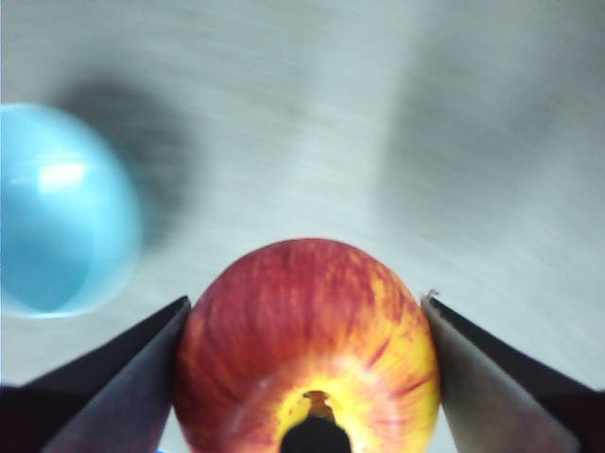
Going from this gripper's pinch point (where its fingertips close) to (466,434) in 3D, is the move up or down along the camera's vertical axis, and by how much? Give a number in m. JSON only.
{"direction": "down", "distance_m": 0.024}

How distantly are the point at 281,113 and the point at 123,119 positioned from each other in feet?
0.34

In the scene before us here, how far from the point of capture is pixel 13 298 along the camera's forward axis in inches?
9.77

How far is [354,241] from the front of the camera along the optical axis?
25.8cm

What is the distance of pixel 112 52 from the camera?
26.8 centimetres

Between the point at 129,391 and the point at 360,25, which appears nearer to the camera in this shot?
the point at 129,391

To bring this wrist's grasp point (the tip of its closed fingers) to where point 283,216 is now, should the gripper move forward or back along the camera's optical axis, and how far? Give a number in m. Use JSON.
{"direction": "forward", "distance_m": 0.131}

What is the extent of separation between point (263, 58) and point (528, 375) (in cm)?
21.9

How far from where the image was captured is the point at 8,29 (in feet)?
0.92

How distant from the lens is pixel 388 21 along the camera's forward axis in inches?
9.10

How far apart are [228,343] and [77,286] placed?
0.21 m

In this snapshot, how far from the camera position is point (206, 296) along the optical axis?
0.356 ft

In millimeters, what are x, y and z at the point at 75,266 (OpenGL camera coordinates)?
(-150, -27, -274)

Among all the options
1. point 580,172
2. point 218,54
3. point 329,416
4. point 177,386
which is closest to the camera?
point 329,416

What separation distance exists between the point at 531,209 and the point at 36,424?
0.24m

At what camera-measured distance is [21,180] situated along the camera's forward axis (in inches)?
10.61

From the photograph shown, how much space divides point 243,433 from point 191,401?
1.4 cm

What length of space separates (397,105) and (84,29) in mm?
201

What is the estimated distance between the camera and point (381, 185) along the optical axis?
24.8 centimetres

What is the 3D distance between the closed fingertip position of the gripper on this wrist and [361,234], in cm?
12.8

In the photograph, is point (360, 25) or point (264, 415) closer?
point (264, 415)

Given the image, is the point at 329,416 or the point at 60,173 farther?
the point at 60,173

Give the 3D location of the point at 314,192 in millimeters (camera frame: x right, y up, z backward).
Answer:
(3, 20, -257)

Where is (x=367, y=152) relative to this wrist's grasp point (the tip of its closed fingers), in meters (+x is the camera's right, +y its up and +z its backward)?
(0.033, 0.068, -0.113)

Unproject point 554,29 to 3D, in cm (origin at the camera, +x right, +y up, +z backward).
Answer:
(12.4, 9.9, -21.6)

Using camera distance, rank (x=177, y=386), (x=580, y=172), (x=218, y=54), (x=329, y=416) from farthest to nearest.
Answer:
(x=218, y=54)
(x=580, y=172)
(x=177, y=386)
(x=329, y=416)

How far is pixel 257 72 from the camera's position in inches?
9.90
